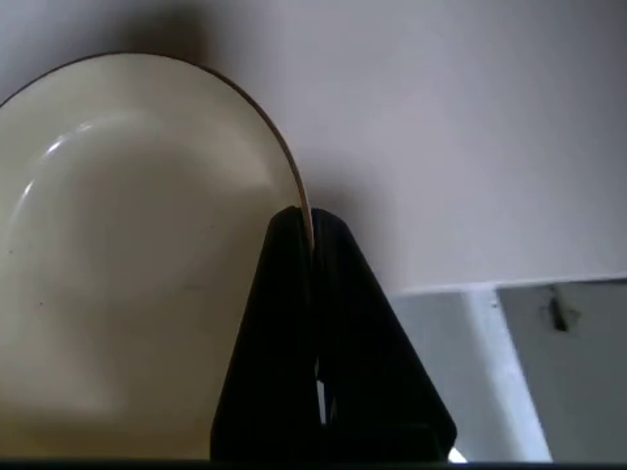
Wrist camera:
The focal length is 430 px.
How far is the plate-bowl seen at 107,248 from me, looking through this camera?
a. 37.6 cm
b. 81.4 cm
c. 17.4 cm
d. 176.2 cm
c.

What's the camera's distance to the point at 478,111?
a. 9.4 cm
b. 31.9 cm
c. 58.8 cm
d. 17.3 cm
d.

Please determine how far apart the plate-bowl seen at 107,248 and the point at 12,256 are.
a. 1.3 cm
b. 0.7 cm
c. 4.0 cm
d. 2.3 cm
c.

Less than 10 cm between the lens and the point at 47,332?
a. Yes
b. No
b.

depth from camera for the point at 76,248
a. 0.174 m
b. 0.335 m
a.

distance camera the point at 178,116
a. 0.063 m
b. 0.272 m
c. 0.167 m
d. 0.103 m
c.

